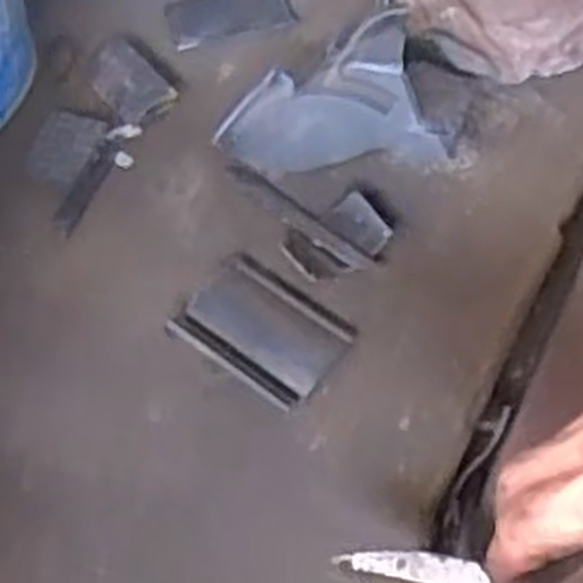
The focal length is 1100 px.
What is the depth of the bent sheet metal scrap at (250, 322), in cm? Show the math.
Endpoints: (197, 289), (327, 378)
Physical span ≈ 8.3 cm
Span in the image = sqrt((327 - 197)^2 + (378 - 289)^2) = 158 px
Distance from the camera = focal length * physical span / span in the image = 1100 * 8.3 / 158 = 57.8 cm
